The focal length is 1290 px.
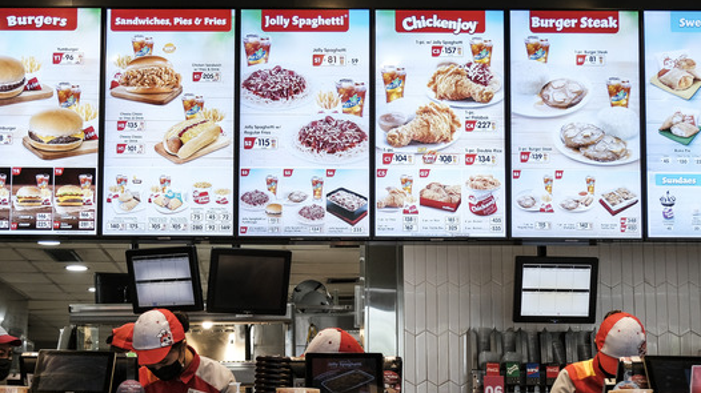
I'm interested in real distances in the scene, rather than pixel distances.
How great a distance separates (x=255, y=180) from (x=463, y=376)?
1.88 m

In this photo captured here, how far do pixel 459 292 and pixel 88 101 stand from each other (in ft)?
9.02

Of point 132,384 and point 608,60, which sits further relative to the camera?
point 608,60

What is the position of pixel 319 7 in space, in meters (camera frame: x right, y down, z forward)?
(-0.21, -1.26, 8.57)

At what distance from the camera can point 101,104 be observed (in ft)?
27.3

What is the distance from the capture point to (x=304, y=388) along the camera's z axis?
4.60 m

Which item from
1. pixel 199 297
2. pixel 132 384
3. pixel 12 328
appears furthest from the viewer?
pixel 12 328

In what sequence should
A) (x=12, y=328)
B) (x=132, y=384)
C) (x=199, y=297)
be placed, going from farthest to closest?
(x=12, y=328), (x=199, y=297), (x=132, y=384)

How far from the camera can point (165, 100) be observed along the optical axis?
8333mm

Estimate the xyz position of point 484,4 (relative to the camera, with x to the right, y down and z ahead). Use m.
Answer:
(0.90, -1.29, 8.70)

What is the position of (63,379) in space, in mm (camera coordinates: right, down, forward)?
(-1112, 707, 4995)

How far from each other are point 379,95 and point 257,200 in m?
1.05

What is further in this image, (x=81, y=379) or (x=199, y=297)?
(x=199, y=297)

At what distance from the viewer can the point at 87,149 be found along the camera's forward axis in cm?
825

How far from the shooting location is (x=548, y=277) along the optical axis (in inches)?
330

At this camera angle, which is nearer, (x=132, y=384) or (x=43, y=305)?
(x=132, y=384)

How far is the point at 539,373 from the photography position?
8426 millimetres

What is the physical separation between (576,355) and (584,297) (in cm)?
41

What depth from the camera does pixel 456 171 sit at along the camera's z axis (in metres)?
8.35

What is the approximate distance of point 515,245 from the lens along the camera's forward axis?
8.63 meters

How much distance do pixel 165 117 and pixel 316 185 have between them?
3.50 ft

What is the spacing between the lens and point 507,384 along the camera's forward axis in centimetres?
840

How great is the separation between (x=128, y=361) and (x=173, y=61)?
3325mm
